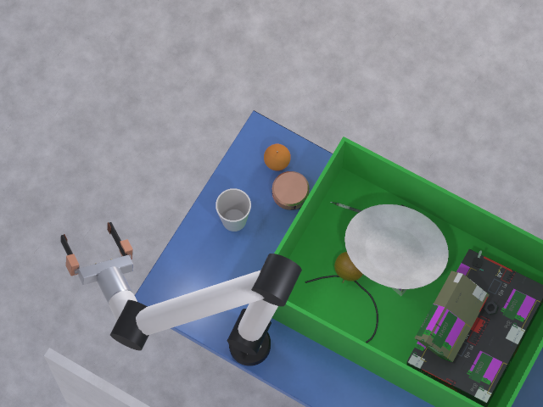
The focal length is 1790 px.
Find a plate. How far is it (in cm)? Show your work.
Location: (396, 246)
Endpoints: (346, 229), (446, 263)
Size in the image = sqrt((446 - 346)^2 + (263 - 229)^2) = 106 px
Real size ≈ 23.2 cm
Distance from the camera = focal length * real size / size in the image = 1790 * 23.2 / 106 = 391.8 cm
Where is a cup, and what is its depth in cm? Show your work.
Location: (233, 209)
Endpoints: (226, 227), (238, 189)
Size in the image = sqrt((238 - 226)^2 + (227 - 189)^2) = 40 px
Real size ≈ 8.9 cm
Distance from the camera = focal length * real size / size in the image = 1790 * 8.9 / 40 = 398.3 cm
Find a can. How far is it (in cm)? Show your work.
Location: (290, 190)
Endpoints: (291, 171), (291, 209)
Size in the image = 209 - 171 = 38 px
Real size ≈ 8.9 cm
Distance from the camera = focal length * real size / size in the image = 1790 * 8.9 / 38 = 419.2 cm
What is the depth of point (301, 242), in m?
4.049
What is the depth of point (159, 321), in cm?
349.5
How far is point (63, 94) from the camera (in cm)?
502.7
